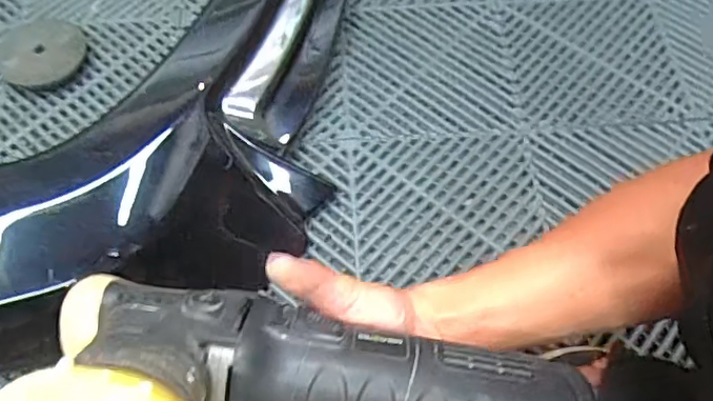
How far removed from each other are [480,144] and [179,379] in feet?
1.53

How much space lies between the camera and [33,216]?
1.610ft

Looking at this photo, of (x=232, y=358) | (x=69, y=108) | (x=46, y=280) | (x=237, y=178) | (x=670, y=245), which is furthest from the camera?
(x=69, y=108)

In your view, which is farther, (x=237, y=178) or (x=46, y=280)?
(x=237, y=178)

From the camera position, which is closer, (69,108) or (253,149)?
(253,149)

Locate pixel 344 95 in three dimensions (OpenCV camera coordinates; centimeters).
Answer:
(-1.3, -11.9, 70.9)

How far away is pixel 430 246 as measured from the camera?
622 mm

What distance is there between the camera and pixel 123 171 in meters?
0.56

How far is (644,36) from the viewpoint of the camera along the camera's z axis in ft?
2.43

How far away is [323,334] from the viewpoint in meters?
0.33

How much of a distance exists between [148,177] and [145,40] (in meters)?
0.27

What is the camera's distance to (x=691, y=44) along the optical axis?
0.74m

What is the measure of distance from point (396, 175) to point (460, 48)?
19.1 centimetres

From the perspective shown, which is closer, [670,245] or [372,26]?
[670,245]

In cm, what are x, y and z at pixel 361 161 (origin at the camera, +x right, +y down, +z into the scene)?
(0.6, -4.1, 66.7)

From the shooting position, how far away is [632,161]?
664 millimetres

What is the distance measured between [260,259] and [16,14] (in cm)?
46.9

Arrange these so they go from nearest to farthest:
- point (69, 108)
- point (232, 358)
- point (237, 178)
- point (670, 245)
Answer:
point (232, 358) → point (670, 245) → point (237, 178) → point (69, 108)

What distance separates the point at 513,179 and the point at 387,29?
246 mm

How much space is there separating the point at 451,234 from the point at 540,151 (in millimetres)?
144

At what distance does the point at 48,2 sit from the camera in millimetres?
784

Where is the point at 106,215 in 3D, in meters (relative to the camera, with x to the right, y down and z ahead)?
(-0.215, 0.014, 0.530)

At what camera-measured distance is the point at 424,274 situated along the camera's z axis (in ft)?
2.00
